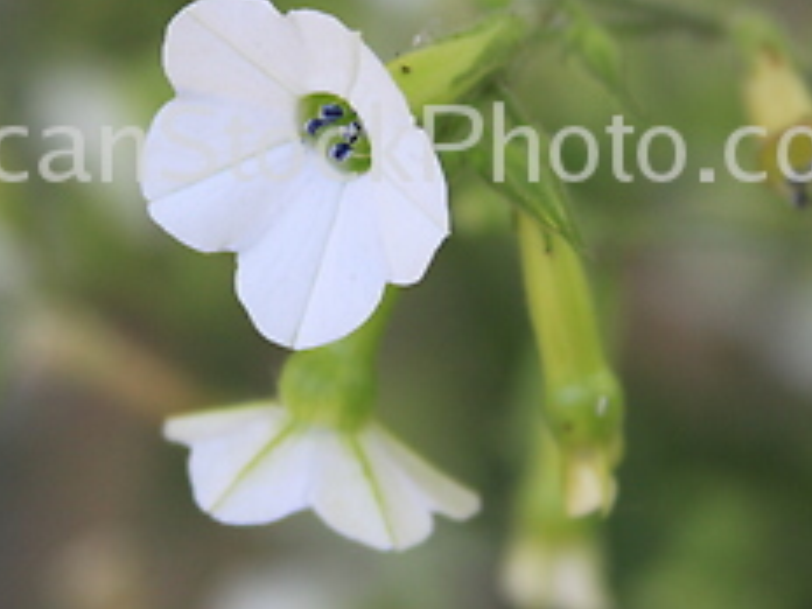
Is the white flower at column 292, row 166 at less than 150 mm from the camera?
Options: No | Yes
No
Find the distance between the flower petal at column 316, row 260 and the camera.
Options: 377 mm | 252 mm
252 mm
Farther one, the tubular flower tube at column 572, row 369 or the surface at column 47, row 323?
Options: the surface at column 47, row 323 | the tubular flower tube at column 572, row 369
the surface at column 47, row 323
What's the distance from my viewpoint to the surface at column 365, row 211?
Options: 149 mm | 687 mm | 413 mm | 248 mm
248 mm
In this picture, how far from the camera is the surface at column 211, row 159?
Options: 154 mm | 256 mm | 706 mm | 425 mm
256 mm
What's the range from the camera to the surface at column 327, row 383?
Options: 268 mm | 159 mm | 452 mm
268 mm
